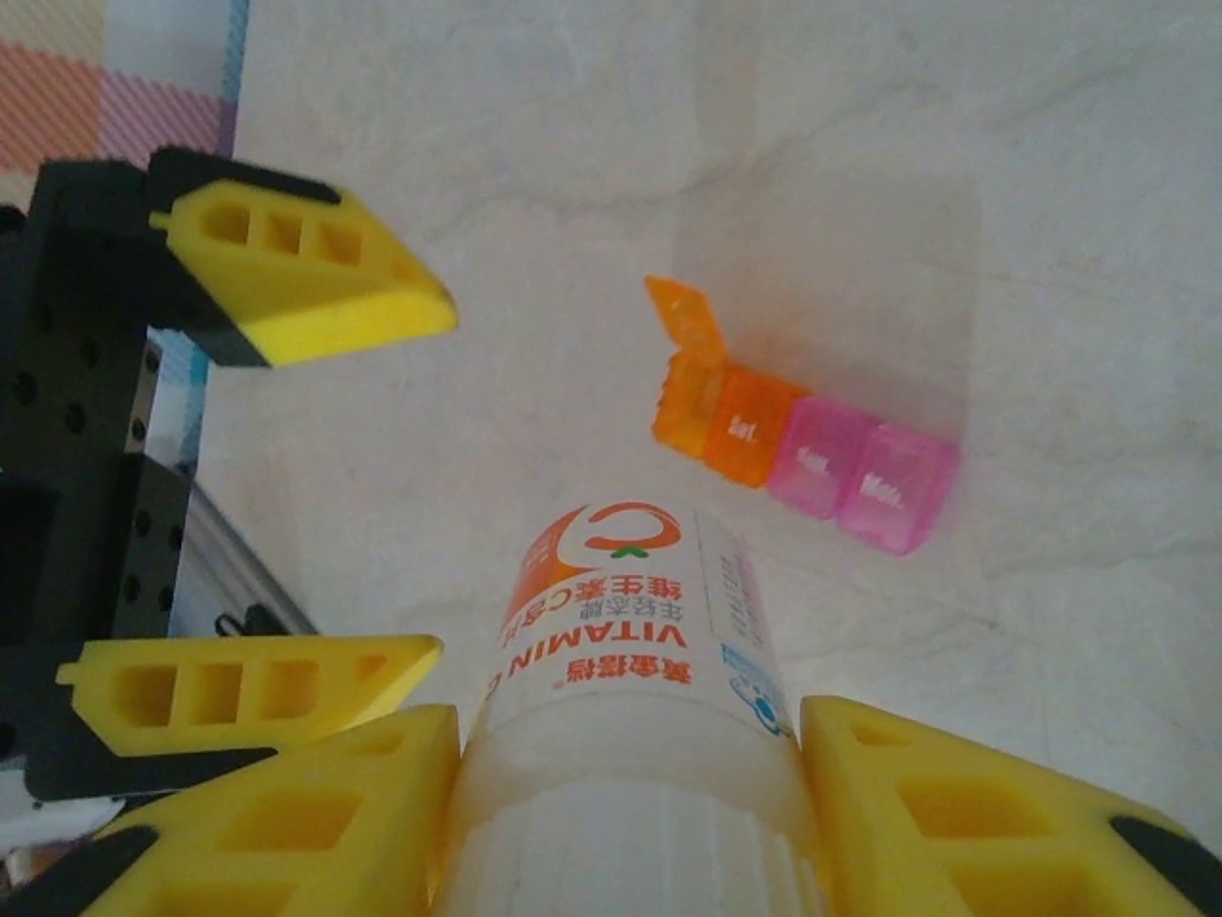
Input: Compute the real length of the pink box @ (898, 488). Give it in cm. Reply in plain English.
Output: Based on the photo, the length of the pink box @ (898, 488) is estimated at 4.0cm.
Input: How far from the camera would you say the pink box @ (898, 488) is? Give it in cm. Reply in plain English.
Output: The pink box @ (898, 488) is at a depth of 24.7cm.
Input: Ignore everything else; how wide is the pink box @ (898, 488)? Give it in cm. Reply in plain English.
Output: From the image, the width of the pink box @ (898, 488) is estimated at 2.9cm.
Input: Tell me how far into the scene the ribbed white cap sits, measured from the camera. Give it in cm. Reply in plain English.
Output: Seen from the camera, the ribbed white cap lies at a depth of 6.8cm.
